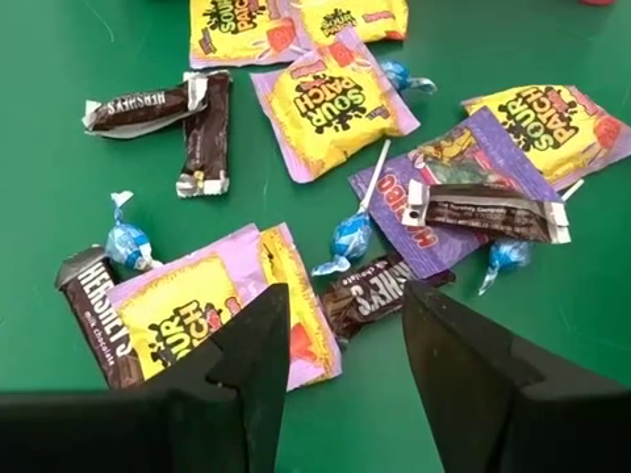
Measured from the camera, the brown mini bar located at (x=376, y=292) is 8.0in away.
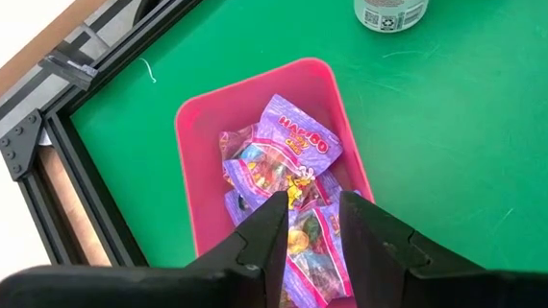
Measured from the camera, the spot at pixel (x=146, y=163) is 12.7in away.
